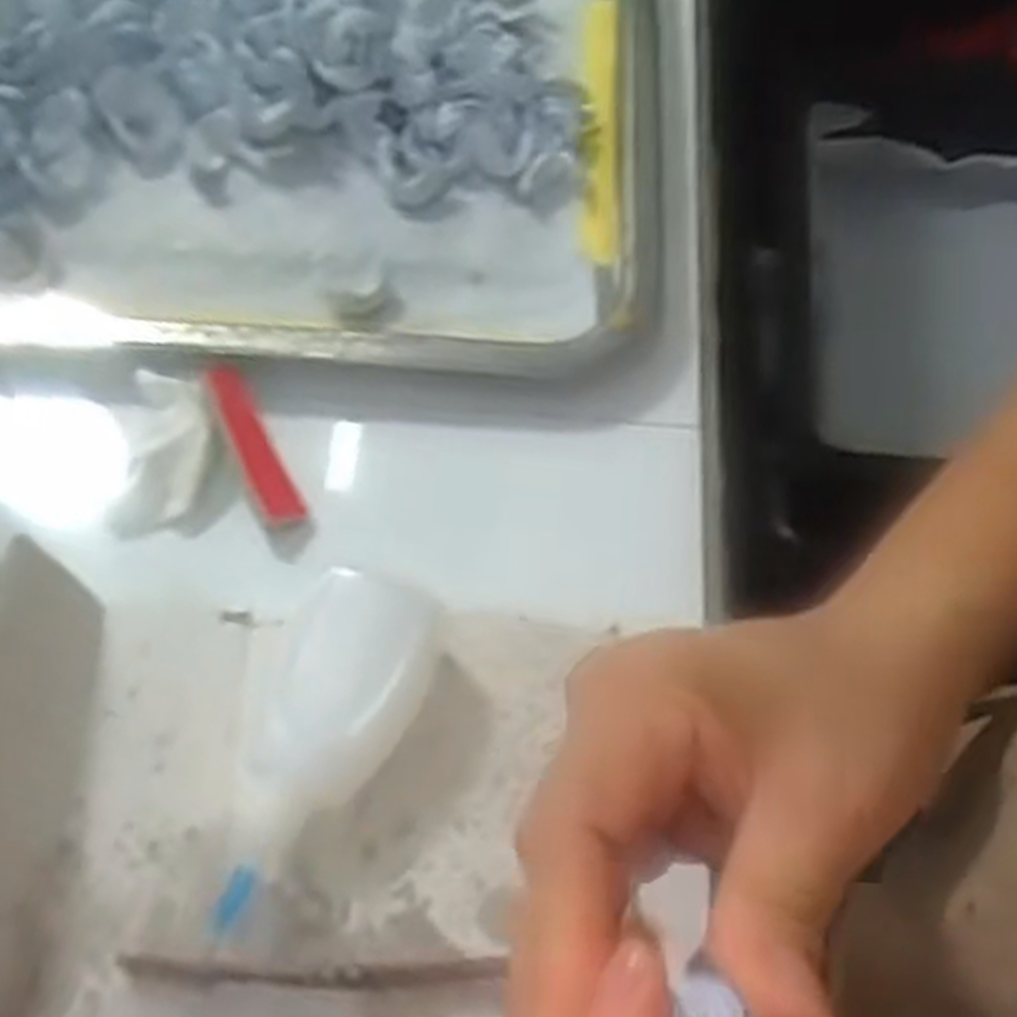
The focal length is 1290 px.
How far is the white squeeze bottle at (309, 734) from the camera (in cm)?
35.2
